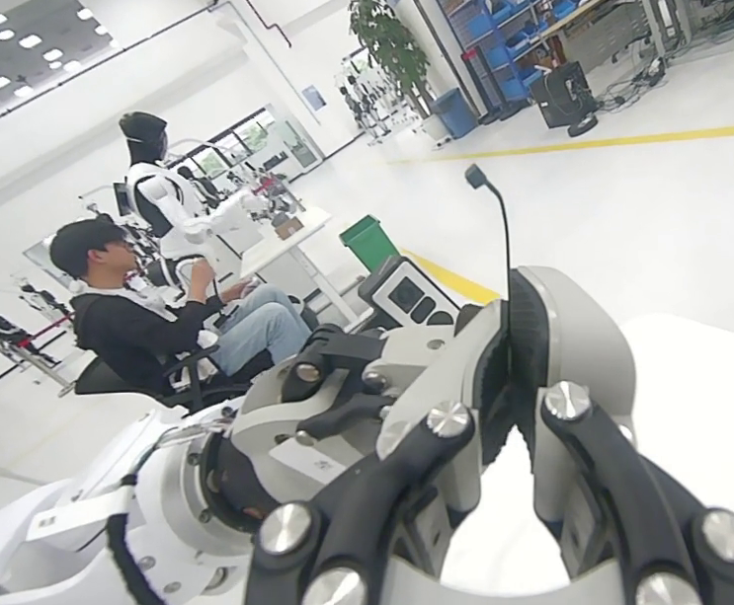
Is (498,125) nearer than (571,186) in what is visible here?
No

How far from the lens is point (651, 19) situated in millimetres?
2911

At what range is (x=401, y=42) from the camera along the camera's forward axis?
16.006ft

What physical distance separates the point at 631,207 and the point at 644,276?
1.935 feet

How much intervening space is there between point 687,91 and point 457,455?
136.65 inches

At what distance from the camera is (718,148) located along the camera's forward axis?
5.761ft

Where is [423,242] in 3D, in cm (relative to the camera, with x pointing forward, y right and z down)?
(324.3, 43.7, -44.0)

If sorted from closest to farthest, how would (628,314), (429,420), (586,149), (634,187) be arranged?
(429,420) < (628,314) < (634,187) < (586,149)

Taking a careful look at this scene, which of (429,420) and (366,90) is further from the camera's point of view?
(366,90)

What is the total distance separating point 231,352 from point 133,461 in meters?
2.019

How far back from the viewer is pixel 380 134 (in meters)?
6.319

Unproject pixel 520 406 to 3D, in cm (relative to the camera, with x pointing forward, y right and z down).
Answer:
(10.6, 3.9, 2.6)

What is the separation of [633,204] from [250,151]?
17.439 ft

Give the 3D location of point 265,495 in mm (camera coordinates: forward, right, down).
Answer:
(222, -41, 87)

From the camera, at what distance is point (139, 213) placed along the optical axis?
260.2 centimetres

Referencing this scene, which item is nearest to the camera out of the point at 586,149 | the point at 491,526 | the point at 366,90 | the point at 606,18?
the point at 491,526

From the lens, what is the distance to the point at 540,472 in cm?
8.5

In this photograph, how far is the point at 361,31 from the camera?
5.000 metres

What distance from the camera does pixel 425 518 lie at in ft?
0.264

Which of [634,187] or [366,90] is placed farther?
[366,90]

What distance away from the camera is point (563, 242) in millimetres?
2046

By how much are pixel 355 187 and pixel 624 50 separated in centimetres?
330.7

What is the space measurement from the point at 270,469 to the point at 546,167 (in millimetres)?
3234
